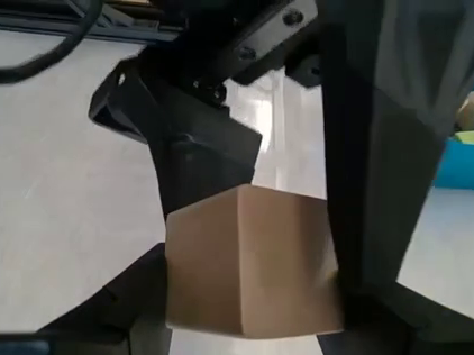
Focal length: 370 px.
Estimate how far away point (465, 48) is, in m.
0.075
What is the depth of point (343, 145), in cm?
6.9
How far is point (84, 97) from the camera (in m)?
0.424
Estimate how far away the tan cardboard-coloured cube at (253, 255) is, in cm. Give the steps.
Physical size: about 2.9 cm
Opposite edges: (252, 185), (255, 338)
Size in the image = sqrt((255 - 252)^2 + (338 - 185)^2) = 153 px
Distance from the camera = focal length * physical size / size in the image = 370 * 2.9 / 153 = 7.0 cm
